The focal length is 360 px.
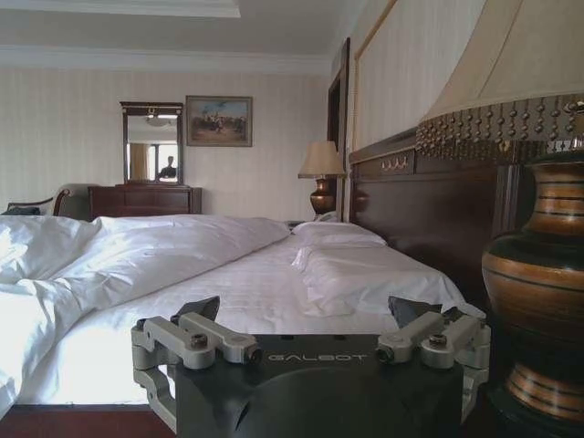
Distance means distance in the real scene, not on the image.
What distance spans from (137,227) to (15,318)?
580 mm

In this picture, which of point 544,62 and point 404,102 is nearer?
point 544,62

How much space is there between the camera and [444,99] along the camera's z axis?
1.591ft

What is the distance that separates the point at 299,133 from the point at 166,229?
10.835 feet

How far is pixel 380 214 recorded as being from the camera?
6.775ft

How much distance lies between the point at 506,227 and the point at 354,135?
2.16 metres

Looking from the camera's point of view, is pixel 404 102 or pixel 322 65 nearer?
pixel 404 102

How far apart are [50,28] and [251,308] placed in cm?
420.0

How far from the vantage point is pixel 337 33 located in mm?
3654

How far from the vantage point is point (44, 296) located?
882 millimetres

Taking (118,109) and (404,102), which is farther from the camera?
(118,109)

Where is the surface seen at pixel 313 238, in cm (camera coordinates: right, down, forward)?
(14.3, 9.5, 198.0)

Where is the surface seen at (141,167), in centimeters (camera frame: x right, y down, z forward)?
(-179.8, -66.6, 439.6)

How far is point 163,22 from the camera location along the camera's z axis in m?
3.48

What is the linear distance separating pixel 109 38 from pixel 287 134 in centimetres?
226.0

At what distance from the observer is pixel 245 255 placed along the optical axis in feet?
6.06

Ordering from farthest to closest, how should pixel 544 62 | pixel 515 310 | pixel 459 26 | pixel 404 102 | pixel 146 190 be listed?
pixel 146 190, pixel 404 102, pixel 459 26, pixel 515 310, pixel 544 62

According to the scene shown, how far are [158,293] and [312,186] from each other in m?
3.48

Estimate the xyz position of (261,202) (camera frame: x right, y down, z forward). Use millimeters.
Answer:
(-330, -244, 4532)

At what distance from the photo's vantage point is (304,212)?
4.56m

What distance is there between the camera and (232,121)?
4409 millimetres

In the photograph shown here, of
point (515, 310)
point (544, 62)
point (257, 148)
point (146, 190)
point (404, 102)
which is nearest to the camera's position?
point (544, 62)

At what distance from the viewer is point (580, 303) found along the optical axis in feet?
1.38
